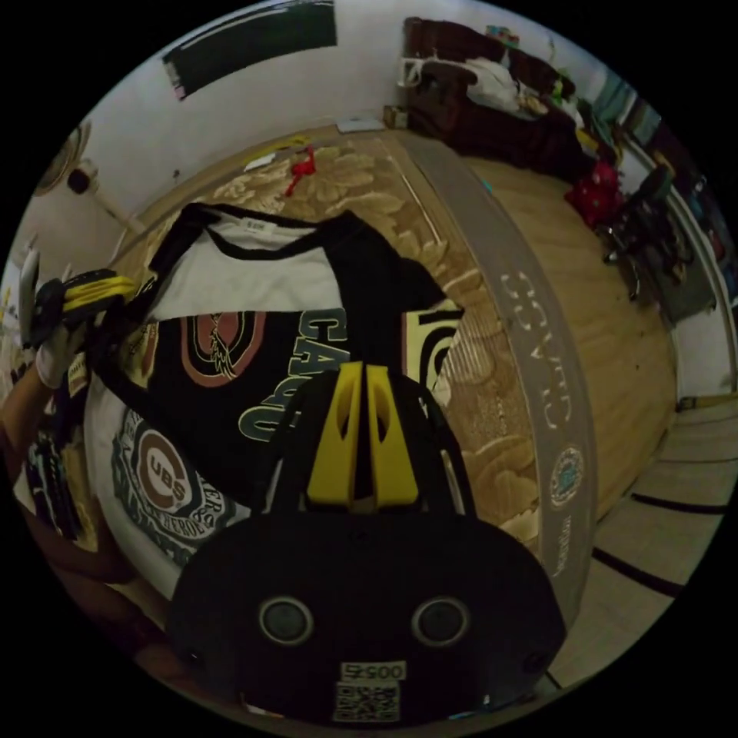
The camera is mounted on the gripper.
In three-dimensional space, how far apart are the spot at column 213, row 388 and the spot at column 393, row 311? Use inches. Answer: About 8.7 inches
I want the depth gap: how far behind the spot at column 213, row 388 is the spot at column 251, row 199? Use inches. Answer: About 2.1 inches
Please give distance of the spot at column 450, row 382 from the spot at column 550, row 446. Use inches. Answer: About 6.2 inches
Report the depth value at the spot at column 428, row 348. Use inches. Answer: About 8.2 inches
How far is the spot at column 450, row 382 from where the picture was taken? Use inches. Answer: About 8.2 inches
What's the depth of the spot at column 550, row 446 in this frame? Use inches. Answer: About 7.7 inches
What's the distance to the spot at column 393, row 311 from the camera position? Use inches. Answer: About 8.4 inches
